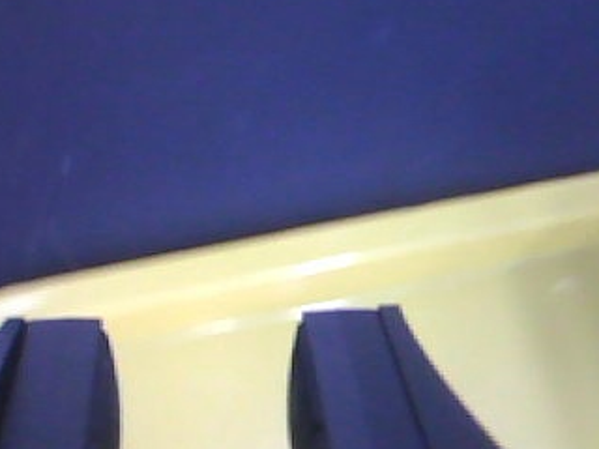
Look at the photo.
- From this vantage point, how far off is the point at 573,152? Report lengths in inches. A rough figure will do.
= 15
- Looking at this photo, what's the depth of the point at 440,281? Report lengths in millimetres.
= 360
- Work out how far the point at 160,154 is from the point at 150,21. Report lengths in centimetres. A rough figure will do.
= 5
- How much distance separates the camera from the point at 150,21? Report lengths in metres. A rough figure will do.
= 0.36
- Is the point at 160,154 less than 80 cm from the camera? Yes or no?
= yes
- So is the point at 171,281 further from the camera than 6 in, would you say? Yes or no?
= yes
